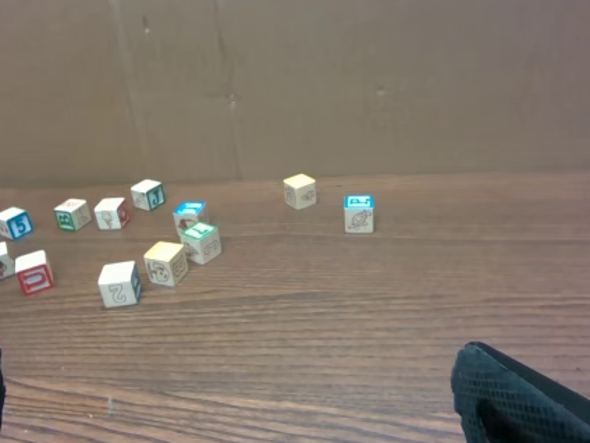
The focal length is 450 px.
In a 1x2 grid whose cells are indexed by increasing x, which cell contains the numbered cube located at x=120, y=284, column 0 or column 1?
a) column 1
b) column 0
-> b) column 0
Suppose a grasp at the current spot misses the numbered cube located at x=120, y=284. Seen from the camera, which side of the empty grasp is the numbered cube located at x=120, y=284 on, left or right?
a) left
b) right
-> a) left
